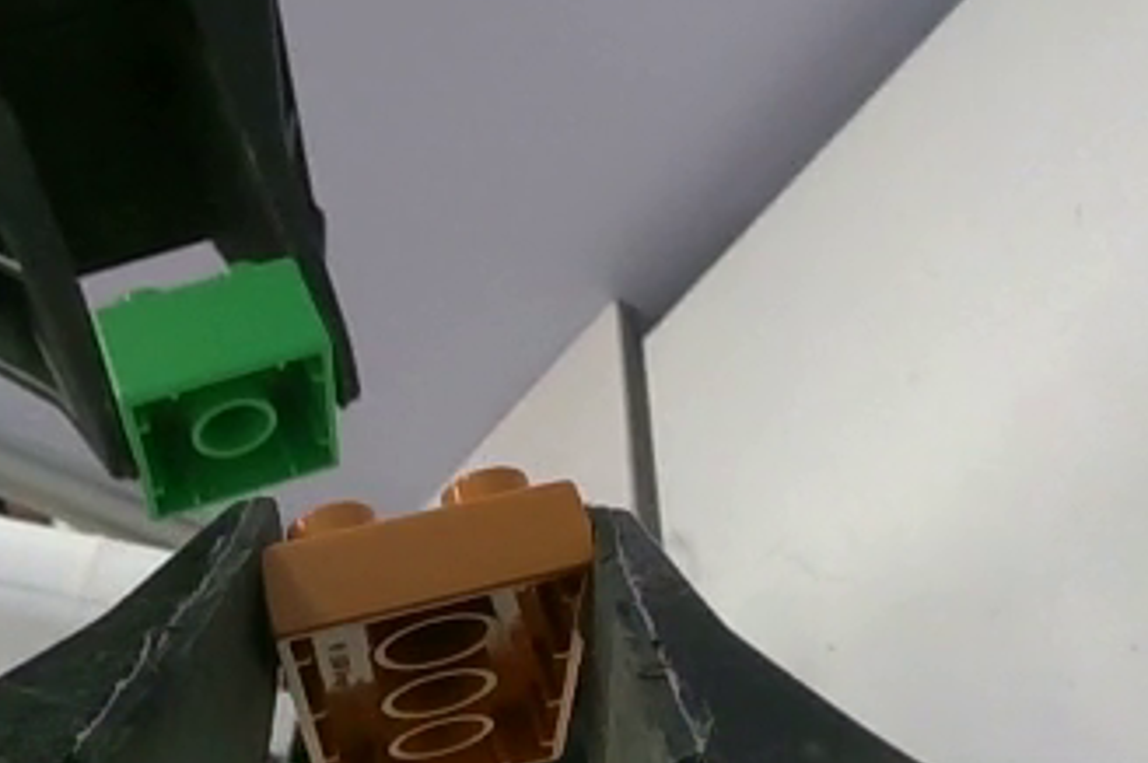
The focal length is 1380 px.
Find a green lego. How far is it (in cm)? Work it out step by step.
Location: (218, 362)
Endpoints: (122, 412), (332, 355)
Apparent span = √((332 - 122)² + (412 - 355)²) = 218 px
Actual span ≈ 3.2 cm
Distance = focal length · actual span / apparent span = 1380 · 3.2 / 218 = 20.3 cm
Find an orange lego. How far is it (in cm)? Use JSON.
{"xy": [428, 631], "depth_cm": 14.2}
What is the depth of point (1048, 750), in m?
0.401
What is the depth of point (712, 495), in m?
0.629
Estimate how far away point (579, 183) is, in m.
0.758
